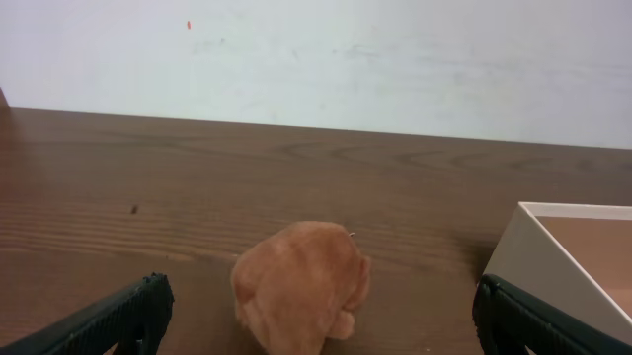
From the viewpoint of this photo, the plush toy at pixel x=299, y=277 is 0.214 m away.
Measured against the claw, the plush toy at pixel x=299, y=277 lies left.
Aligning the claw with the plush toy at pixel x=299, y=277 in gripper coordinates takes 0.011 m to the left and 0.082 m down.
